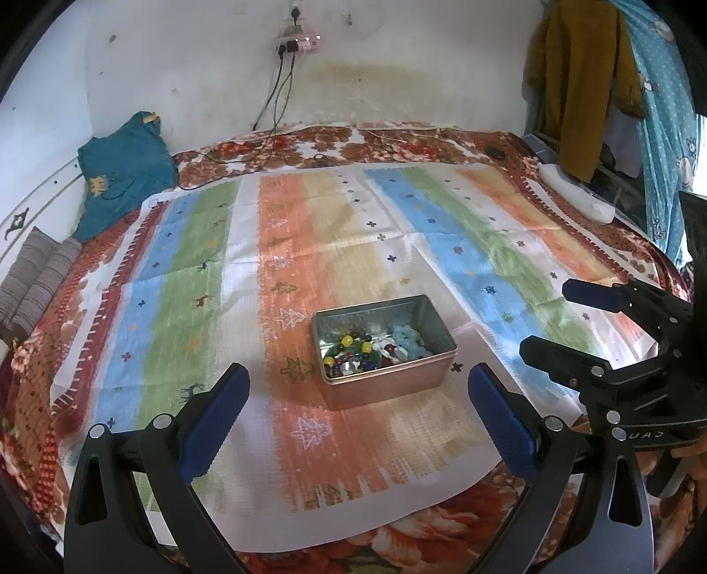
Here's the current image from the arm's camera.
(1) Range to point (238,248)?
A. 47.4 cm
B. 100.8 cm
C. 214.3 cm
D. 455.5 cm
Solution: A
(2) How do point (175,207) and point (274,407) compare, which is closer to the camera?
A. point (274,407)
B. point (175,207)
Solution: A
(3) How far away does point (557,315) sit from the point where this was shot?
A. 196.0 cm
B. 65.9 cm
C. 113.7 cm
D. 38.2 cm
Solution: D
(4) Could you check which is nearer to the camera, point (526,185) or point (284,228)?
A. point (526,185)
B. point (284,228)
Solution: B
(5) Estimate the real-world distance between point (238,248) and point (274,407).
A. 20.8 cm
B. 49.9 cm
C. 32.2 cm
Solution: C
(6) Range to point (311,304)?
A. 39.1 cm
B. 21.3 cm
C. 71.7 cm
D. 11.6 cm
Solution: A
